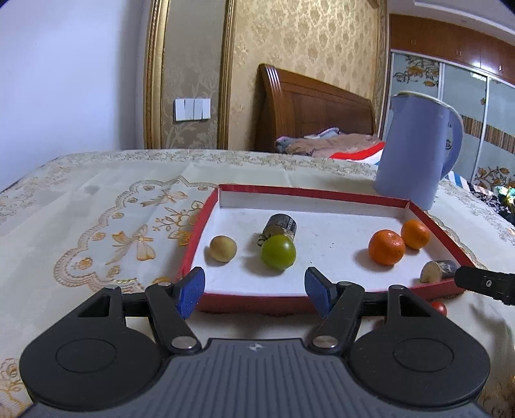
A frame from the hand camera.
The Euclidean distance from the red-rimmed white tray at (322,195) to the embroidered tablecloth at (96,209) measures 343 mm.
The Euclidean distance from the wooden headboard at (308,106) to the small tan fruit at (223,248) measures 1427 mm.
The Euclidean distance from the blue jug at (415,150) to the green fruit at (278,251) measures 369 mm.
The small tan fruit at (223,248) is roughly 27 mm across.
